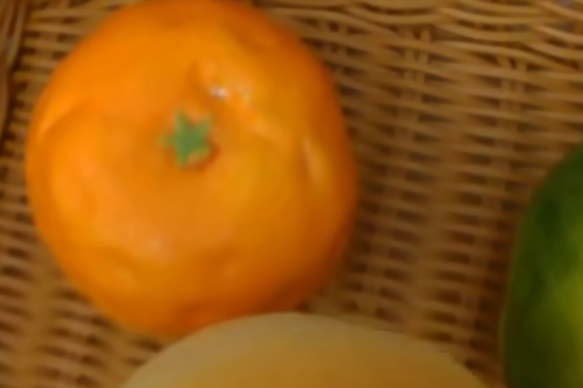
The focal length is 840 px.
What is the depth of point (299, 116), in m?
0.18
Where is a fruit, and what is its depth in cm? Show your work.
Location: (191, 160)
Edge pixels: (30, 199), (343, 123)
Size in the image = sqrt((343 - 30)**2 + (199 - 123)**2) = 322 px
Physical size ~ 7.2 cm
Distance from the camera = focal length * physical size / size in the image = 840 * 7.2 / 322 = 18.8 cm
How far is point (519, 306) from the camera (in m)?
0.19
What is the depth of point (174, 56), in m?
0.18
